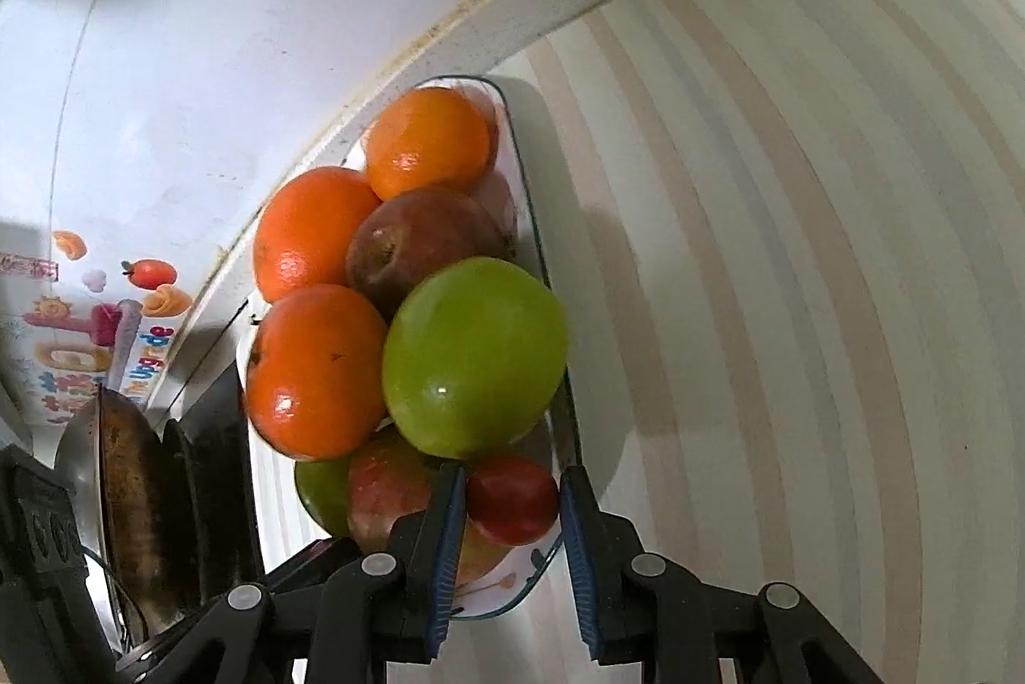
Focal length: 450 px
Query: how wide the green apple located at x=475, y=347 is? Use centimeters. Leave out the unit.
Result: 5.0
